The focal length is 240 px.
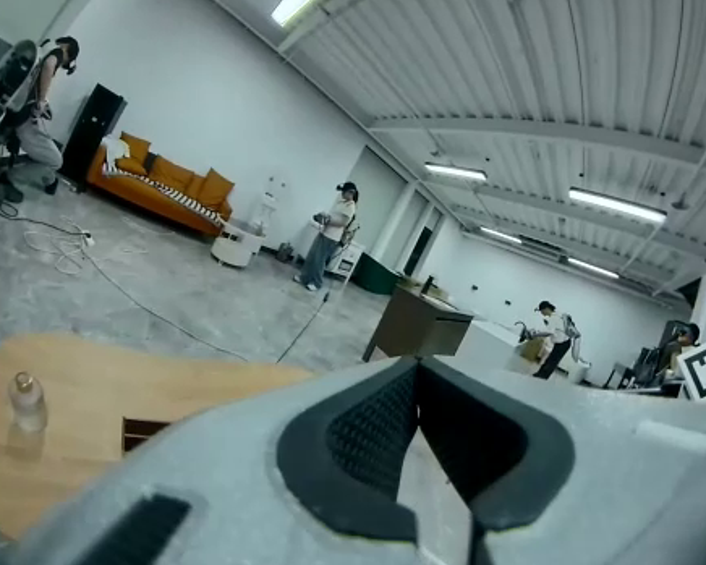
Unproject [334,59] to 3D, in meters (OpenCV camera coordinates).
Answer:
(-0.441, -2.988, 2.569)

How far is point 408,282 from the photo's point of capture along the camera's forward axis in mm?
5374

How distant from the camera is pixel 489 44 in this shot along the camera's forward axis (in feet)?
3.898

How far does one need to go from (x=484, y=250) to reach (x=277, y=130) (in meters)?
4.936

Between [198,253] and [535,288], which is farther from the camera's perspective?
[535,288]

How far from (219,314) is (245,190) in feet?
7.804

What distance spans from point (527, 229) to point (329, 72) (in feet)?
16.423

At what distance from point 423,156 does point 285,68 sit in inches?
115.63

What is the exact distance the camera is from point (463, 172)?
322.6cm

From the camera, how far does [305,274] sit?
3473 millimetres

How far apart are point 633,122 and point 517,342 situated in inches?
120.40

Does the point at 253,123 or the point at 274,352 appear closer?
the point at 274,352

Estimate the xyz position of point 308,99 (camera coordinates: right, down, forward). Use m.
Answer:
(-0.866, -2.853, 3.327)

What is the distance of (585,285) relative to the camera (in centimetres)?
387.1

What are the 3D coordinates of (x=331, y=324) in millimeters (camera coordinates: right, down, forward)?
(-240, 455, 2733)

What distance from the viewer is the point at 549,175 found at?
245.2cm

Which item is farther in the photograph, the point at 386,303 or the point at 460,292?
the point at 460,292

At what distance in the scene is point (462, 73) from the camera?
68.27 inches

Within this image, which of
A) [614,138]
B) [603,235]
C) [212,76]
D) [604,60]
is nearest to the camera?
[604,60]

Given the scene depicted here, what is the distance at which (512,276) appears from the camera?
4787 mm

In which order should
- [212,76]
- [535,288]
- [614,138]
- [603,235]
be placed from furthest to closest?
1. [535,288]
2. [603,235]
3. [212,76]
4. [614,138]

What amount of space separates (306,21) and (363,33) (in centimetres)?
65.5

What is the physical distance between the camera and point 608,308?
11.730 feet
